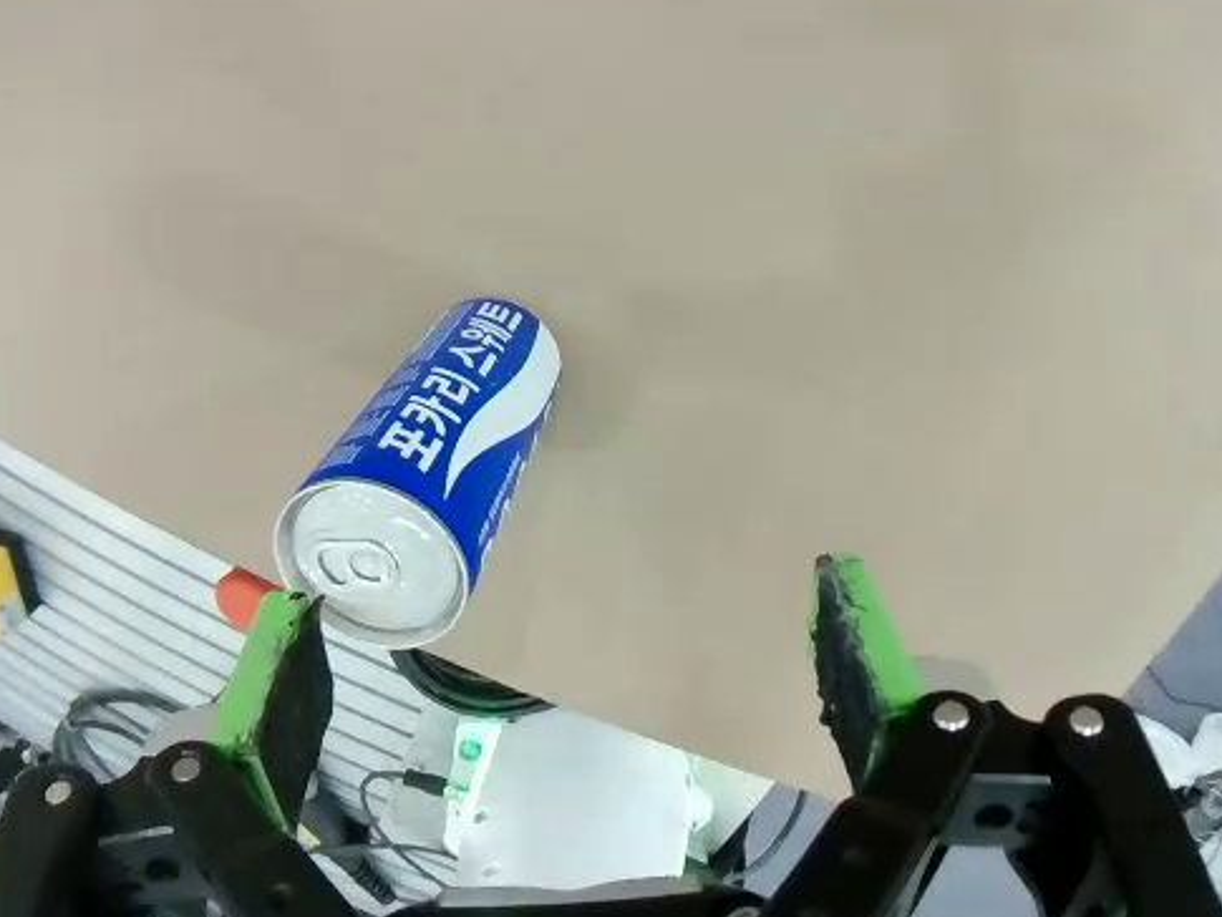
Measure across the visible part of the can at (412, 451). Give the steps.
Actual size ≈ 4.9 cm
Edges: (364, 411), (499, 524)
Size in the image = √((499 - 364)² + (524 - 411)²) = 176 px
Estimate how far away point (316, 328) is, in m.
0.34
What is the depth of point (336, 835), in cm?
64.5
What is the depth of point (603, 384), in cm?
33.4
